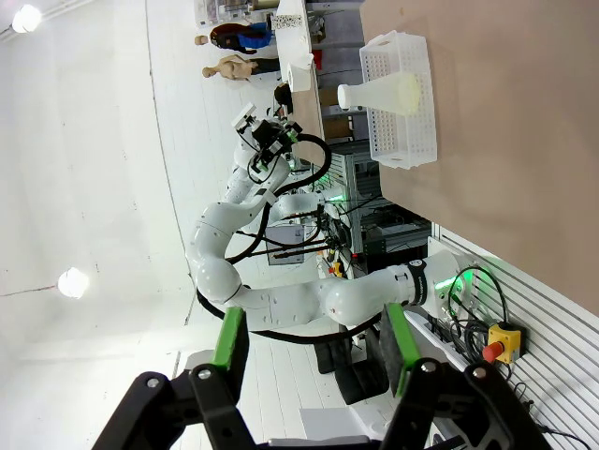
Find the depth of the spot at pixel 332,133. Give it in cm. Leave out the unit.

358.2

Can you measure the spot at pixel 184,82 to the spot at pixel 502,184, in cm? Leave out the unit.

456.6

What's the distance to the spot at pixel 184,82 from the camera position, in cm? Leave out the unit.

414.9

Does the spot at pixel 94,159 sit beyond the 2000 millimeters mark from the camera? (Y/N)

Y.

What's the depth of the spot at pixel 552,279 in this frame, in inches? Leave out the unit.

15.6

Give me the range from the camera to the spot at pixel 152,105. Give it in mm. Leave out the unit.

4112

